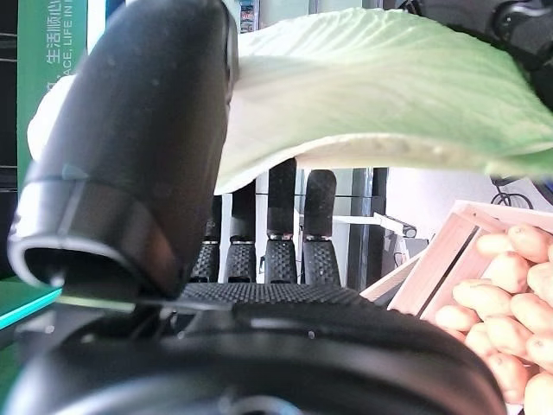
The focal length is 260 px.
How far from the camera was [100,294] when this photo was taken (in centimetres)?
5.1

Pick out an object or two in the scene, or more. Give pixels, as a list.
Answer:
- cabbage (372, 95)
